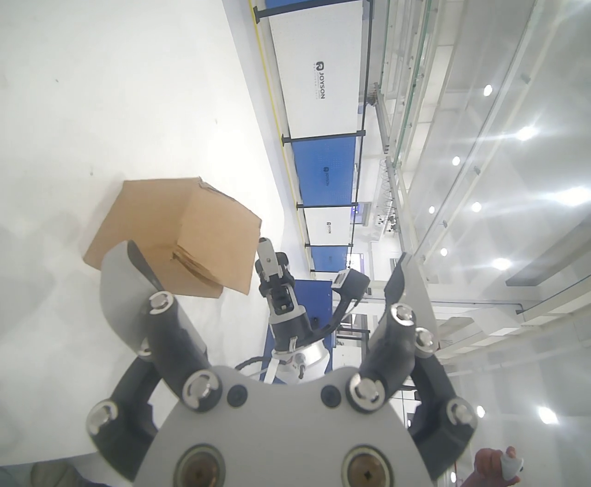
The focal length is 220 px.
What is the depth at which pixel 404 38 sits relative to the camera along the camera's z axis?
415.1cm

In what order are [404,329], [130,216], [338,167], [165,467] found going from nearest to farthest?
[165,467] < [404,329] < [130,216] < [338,167]

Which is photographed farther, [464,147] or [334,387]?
[464,147]

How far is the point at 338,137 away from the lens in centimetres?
325.9

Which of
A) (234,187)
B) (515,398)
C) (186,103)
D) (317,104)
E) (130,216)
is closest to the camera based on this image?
(130,216)

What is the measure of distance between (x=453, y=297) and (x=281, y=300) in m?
7.111

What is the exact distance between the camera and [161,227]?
0.156 m

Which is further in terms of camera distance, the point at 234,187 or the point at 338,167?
the point at 338,167

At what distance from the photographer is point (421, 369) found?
0.078m

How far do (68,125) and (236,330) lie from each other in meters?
0.390

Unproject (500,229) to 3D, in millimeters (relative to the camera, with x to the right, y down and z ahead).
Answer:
(4515, -300, 4436)

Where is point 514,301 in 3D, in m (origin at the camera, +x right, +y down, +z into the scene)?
(5.667, 1.445, 5.151)

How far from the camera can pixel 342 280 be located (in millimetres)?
306

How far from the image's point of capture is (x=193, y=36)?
0.284m

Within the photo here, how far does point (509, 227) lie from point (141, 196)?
6.200 m

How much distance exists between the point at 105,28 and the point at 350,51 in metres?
3.088

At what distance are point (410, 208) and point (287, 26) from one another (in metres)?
5.442

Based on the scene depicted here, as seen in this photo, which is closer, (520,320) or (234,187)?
(234,187)

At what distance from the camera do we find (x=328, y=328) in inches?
11.96

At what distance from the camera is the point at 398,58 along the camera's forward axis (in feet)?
14.565

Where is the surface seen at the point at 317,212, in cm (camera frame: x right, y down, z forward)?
(64.8, -66.1, 468.3)

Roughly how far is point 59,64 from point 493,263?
7097 mm

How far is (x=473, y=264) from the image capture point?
17.634 feet
